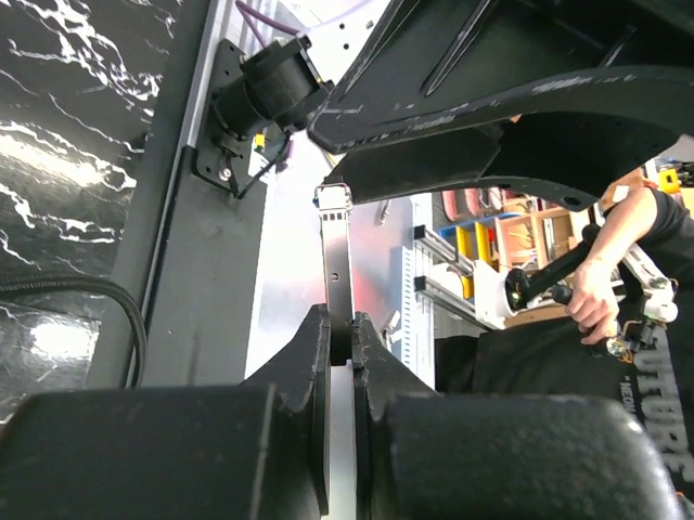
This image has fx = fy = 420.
Where along the depth axis is the surface at (310,48), counting from the camera (centimetres)? Tell me briefly. Depth: 41.7 cm.
What is the distance between the camera and the surface at (467,238) (centimetres)? Answer in a sentence. It's about 291.1 cm away.
Does the surface at (167,341) fall at a range of less than 30 cm from the camera? Write 1 for yes and 0 for no. 0
I want to know how far the surface at (150,139) is from the camera. [centimetres] Answer in a sentence. The depth is 44.2 cm.
Between the surface at (614,384) and the surface at (476,219), which is further from where the shot was taken? Answer in a sentence. The surface at (476,219) is farther.
The surface at (486,27) is less than 27 cm from camera, true? Write 1 for yes and 0 for no. 1
I'd like to know the distance between the surface at (476,219) and the surface at (467,238). [centimetres] Tell me briefly. Straight line: 14.7 cm.
